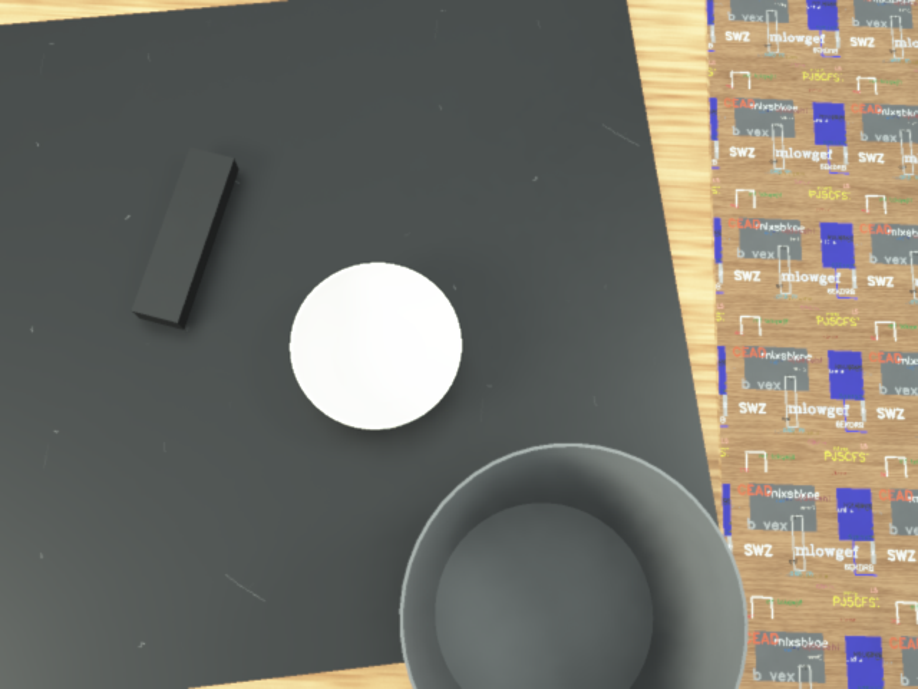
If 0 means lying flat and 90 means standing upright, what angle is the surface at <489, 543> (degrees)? Around 0°
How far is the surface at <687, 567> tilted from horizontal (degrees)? Around 83°
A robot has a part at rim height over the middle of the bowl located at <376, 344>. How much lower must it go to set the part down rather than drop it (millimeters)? Around 26 millimetres
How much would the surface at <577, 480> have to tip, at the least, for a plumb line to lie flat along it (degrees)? Around 8°
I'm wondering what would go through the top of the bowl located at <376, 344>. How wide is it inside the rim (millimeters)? Around 84 millimetres
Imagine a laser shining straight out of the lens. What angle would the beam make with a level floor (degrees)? Around 75°
